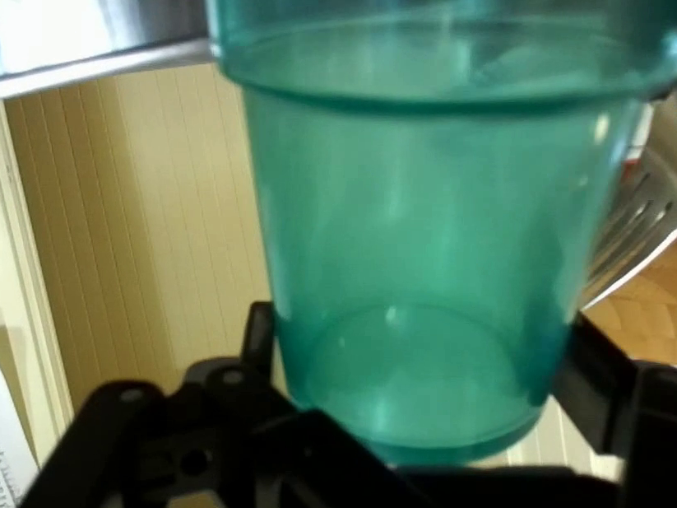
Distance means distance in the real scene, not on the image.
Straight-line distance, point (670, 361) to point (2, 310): 192.7 centimeters.
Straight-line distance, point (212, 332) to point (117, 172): 84.2 centimeters.
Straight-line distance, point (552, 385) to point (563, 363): 0.8 centimeters.
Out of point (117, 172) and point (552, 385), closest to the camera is point (552, 385).
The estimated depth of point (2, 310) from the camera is 183.1 centimeters.
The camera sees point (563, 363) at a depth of 15.4 centimeters.
